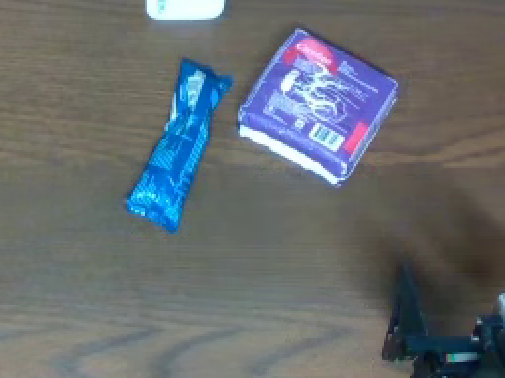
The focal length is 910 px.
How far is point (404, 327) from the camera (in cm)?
70.7
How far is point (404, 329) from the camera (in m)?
0.706
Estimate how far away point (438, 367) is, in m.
0.692
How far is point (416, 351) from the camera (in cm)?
71.2
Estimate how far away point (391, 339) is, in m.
0.754
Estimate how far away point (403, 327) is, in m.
0.707
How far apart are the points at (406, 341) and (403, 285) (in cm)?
5.8
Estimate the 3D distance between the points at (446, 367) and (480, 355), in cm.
2.8
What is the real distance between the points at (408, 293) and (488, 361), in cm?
7.9
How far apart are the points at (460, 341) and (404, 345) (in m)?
0.043
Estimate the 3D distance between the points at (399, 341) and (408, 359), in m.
0.033
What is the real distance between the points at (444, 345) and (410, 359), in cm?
4.0
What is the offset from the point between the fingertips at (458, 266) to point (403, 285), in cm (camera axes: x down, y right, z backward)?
1.5, -5.3, 2.1
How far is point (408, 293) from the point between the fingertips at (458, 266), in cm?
6.3
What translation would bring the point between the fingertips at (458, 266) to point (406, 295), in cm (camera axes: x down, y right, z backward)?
2.2, -5.3, 3.2
